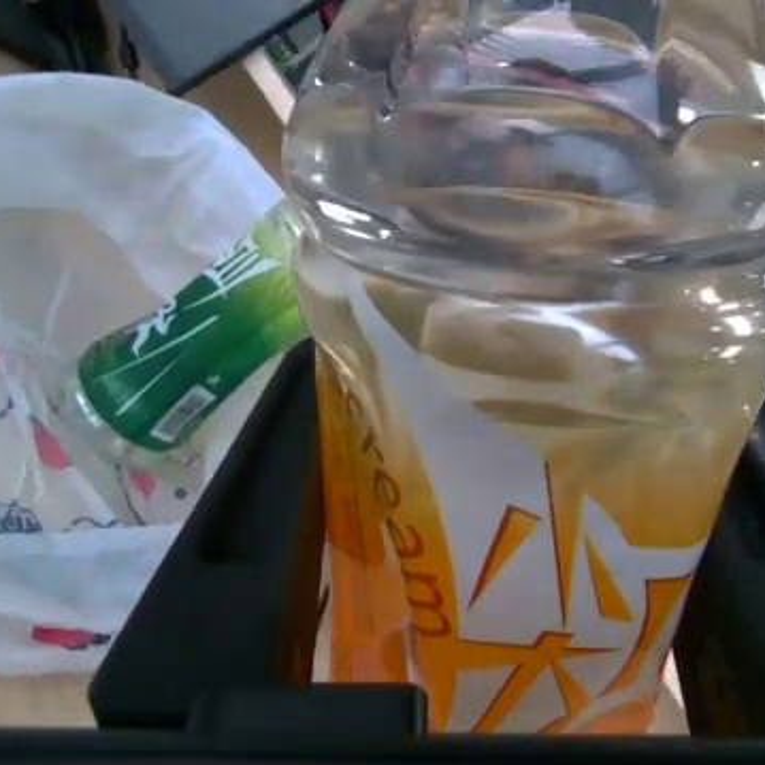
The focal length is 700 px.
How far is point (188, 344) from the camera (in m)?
0.353
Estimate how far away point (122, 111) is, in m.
0.380
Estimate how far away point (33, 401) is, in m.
0.336
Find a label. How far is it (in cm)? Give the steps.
Location: (167, 365)
Edge pixels: (173, 296), (237, 383)
Span in the image = √((237 - 173)² + (383 - 296)²) = 108 px
True span ≈ 5.5 cm
Distance = focal length · true span / span in the image = 700 · 5.5 / 108 = 35.6 cm
